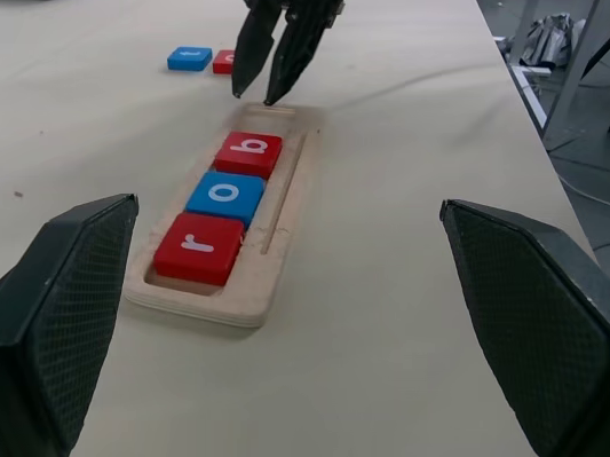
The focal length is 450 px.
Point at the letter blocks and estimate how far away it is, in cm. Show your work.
Location: (227, 210)
Edge pixels: (197, 186), (258, 204)
Span in the image = √((258 − 197)² + (204 − 186)²) = 64 px
Real span ≈ 3.3 cm
Depth = focal length × real span ÷ span in the image = 450 × 3.3 ÷ 64 = 23.2 cm
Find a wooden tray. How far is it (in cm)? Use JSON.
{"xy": [280, 203], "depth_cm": 22.6}
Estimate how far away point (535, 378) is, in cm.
7.0
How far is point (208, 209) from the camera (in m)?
0.21
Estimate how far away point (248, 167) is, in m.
0.24
